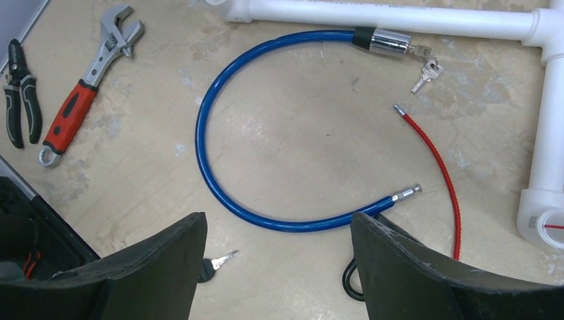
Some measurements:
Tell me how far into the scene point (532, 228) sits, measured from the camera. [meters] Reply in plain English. In camera coordinates, point (532, 228) has a depth of 0.272 m.
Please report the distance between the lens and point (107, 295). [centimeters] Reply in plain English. Point (107, 295) appears at a camera distance of 6.3 cm.
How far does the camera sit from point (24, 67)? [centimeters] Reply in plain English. The depth of point (24, 67) is 48.0 cm.
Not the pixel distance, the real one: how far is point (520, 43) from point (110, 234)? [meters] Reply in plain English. Between point (520, 43) and point (110, 234), the distance is 0.532 m.
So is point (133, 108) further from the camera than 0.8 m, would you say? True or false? False
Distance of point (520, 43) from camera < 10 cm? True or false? False
